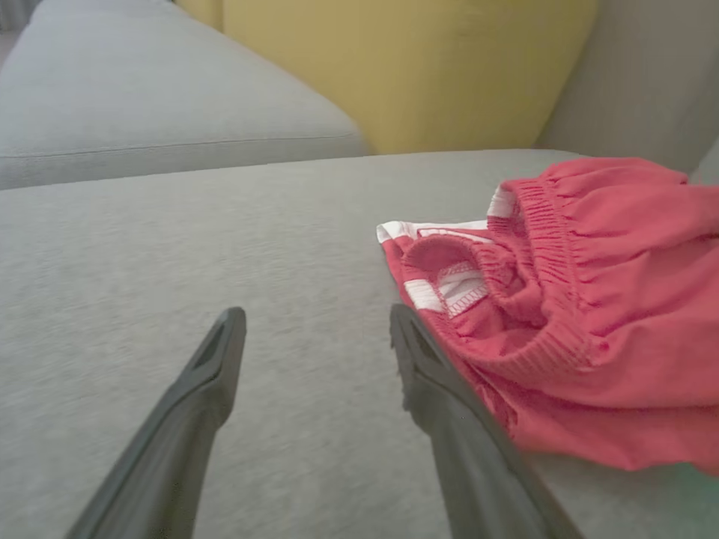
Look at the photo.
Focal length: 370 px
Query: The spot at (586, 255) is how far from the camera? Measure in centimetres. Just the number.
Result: 17.4
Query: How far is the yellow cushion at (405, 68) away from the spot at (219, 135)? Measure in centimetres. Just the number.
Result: 30.1
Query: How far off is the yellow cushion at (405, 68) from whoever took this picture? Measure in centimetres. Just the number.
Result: 57.4
